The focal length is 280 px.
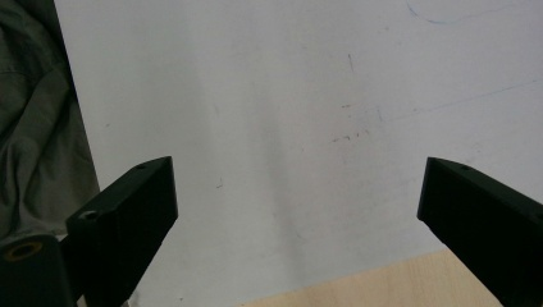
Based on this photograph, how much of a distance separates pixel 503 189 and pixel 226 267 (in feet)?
0.696

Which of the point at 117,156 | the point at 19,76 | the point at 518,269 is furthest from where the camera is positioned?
the point at 19,76

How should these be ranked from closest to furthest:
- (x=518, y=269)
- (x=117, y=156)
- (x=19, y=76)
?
(x=518, y=269) → (x=117, y=156) → (x=19, y=76)

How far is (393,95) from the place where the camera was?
0.804 ft

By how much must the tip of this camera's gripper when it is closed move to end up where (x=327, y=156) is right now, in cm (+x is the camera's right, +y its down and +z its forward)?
(4.0, -0.3, 12.9)

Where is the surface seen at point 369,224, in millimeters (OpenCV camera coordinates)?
(85, 62, 241)

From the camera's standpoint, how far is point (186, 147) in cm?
23.9

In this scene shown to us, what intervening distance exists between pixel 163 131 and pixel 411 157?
21.7cm

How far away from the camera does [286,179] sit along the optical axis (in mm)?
240

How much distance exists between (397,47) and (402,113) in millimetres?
59

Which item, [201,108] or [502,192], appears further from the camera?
[201,108]

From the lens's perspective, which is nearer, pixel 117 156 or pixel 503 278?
pixel 503 278

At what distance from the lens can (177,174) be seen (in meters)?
0.238

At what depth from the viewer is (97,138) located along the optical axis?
0.237 metres

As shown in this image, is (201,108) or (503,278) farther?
(201,108)

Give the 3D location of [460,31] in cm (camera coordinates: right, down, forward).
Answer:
(17.1, -11.0, 24.9)

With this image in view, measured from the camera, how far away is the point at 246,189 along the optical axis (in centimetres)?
23.9

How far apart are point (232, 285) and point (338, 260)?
0.308 feet

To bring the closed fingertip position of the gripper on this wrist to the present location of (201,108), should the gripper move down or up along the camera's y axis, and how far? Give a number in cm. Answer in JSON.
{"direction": "up", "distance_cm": 4.5}

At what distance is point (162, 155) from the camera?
0.238 meters

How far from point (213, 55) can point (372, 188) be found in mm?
180

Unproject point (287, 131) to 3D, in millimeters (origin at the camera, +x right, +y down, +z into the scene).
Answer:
(14, -19, 241)

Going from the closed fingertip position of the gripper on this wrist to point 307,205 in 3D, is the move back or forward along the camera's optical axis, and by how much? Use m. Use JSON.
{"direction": "forward", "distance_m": 0.128}

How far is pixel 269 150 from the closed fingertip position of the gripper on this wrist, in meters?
0.129

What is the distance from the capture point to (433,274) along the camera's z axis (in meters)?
0.241

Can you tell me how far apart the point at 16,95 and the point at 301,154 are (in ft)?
1.173

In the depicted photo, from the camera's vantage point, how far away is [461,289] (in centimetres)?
24.2
